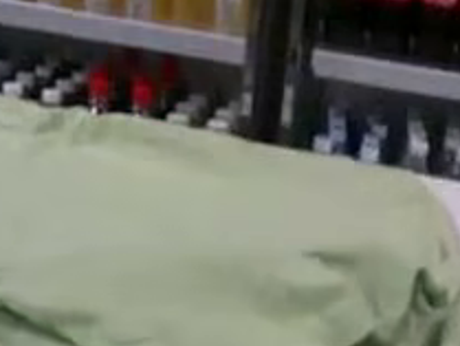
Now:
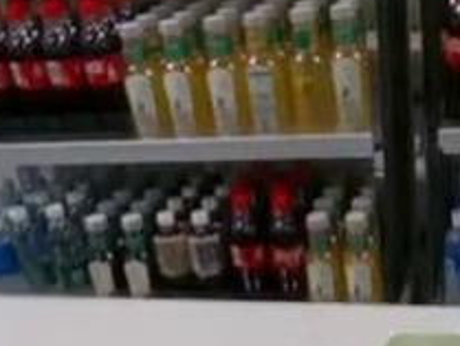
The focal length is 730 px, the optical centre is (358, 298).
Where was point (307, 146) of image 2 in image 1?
[178, 41]
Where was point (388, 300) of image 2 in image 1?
hidden
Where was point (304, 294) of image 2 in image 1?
hidden
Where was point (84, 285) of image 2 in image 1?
out of view
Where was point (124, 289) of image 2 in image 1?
out of view
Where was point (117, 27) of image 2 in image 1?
out of view
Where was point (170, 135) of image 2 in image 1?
out of view
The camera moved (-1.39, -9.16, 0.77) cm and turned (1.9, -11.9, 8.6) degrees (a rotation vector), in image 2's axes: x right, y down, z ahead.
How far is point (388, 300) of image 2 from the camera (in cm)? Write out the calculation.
In image 1: hidden, so can't triangulate
Estimated depth ≈ 128.3 cm
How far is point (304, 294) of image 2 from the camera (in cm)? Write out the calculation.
In image 1: hidden, so can't triangulate
Estimated depth ≈ 134.3 cm
